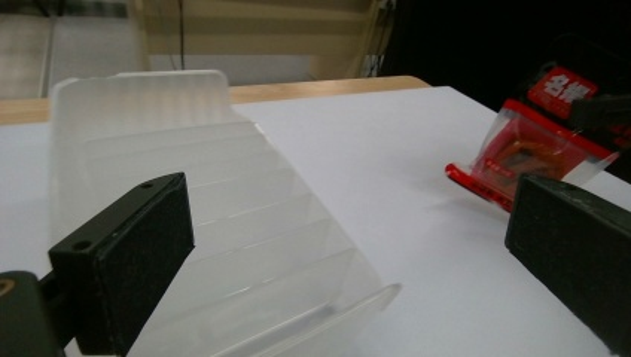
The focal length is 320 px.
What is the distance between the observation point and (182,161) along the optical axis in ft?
0.82

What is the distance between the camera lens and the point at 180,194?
8.4cm

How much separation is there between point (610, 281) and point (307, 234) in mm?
148

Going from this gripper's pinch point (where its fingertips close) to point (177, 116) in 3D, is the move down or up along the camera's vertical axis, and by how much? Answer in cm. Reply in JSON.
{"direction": "up", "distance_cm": 6.1}

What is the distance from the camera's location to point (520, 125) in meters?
0.28

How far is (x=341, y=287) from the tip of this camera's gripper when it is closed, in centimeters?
11.7

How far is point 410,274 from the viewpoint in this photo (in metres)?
0.26

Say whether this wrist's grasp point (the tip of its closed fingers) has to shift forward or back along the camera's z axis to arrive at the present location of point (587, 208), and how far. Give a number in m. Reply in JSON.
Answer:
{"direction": "back", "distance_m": 0.043}

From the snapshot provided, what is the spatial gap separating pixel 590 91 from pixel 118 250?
33.6 centimetres

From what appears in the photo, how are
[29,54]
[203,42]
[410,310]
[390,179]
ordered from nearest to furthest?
[410,310] < [390,179] < [203,42] < [29,54]

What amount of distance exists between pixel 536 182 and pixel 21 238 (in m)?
0.30

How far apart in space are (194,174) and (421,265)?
200mm

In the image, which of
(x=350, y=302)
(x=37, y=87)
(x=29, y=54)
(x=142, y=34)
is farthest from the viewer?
(x=29, y=54)

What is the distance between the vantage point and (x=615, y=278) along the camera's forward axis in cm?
6.4

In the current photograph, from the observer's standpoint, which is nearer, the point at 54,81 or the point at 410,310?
the point at 410,310

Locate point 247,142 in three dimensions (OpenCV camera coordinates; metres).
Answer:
(-0.056, -0.030, 0.267)

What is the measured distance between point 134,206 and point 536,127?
0.32 metres

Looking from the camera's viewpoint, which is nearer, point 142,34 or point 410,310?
point 410,310

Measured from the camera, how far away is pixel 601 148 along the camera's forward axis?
26.7cm

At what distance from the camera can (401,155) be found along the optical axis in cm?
40.4

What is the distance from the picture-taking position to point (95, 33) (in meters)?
2.32

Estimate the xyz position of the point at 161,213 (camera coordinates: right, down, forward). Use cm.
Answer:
(-3.6, 0.8, 7.5)

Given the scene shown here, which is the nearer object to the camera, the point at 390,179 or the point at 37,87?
the point at 390,179

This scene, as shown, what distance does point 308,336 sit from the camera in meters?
0.12

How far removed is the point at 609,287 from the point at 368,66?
204.6 cm

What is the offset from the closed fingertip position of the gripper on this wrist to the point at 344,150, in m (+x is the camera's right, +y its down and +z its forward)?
(0.025, -0.041, 0.276)

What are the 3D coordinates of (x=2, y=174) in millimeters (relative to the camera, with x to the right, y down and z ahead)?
(-262, -3, 268)
